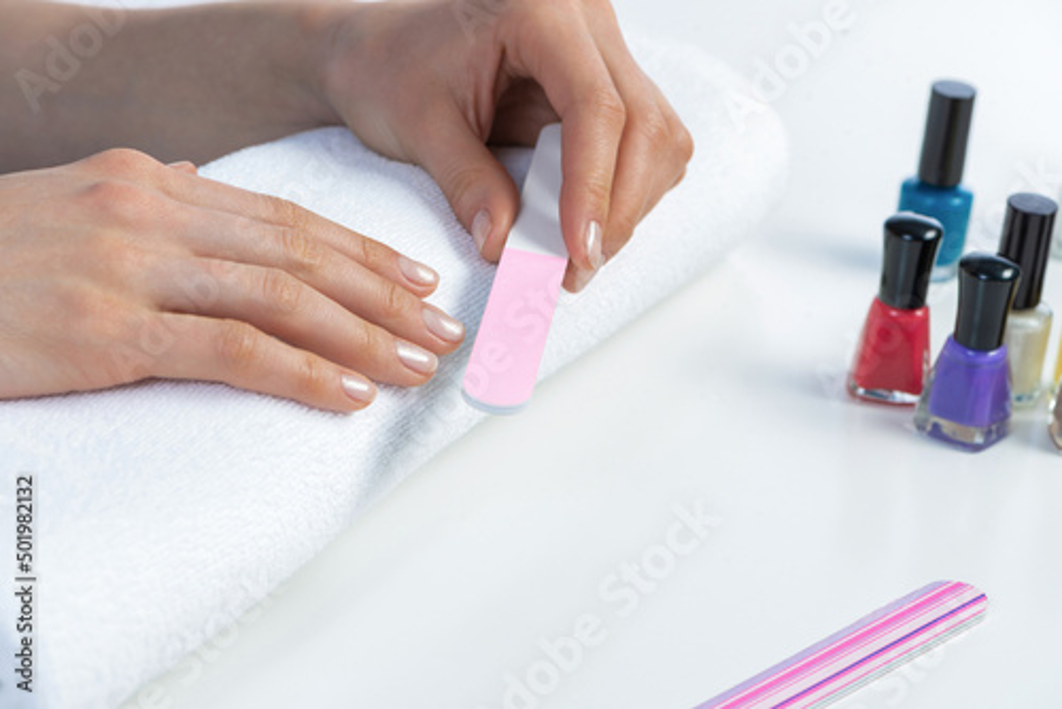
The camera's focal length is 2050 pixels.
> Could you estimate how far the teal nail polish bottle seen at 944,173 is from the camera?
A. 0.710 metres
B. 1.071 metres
A
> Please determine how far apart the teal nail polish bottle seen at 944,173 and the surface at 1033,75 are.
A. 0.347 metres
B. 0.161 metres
B
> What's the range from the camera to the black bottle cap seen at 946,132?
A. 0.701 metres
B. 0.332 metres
A
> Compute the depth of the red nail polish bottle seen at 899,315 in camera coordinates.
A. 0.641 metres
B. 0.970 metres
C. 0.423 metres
A
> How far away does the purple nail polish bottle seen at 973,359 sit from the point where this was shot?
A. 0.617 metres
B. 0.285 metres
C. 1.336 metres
A
